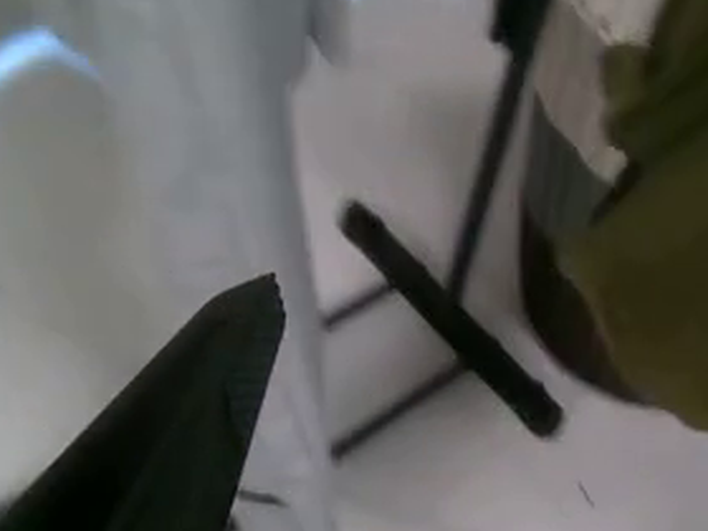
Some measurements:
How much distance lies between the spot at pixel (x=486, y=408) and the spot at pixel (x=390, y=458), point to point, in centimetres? Roughly 13.4 centimetres.
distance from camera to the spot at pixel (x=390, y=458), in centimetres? Roughly 93.7 centimetres.
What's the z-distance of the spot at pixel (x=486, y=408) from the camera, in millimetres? Roughly 980 millimetres.
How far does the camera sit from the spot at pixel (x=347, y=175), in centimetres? Roughly 118.8 centimetres.
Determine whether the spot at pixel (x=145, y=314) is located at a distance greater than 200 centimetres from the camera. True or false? False.
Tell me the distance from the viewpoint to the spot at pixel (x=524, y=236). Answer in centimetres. Roughly 97.7 centimetres.
